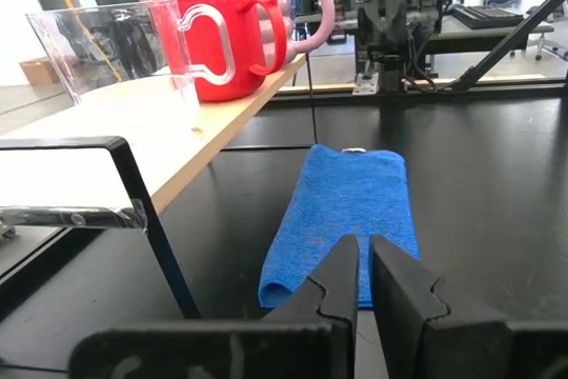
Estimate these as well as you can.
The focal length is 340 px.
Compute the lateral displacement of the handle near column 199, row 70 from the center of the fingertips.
93 mm to the left
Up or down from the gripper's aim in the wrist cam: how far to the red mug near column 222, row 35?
75 mm up
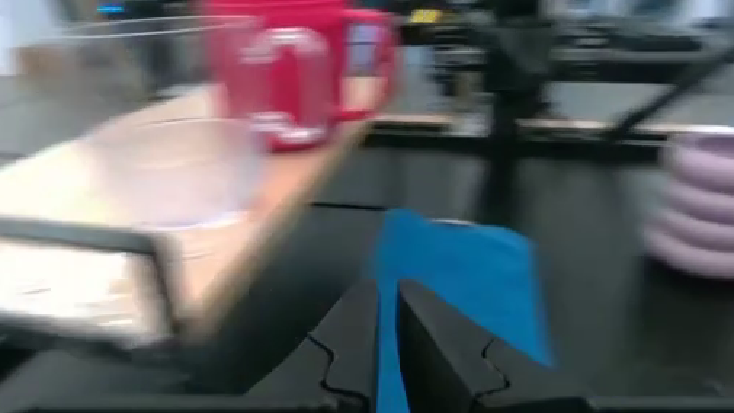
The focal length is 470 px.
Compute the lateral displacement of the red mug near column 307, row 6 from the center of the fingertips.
31 mm to the left
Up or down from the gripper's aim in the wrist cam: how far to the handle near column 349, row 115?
18 mm up
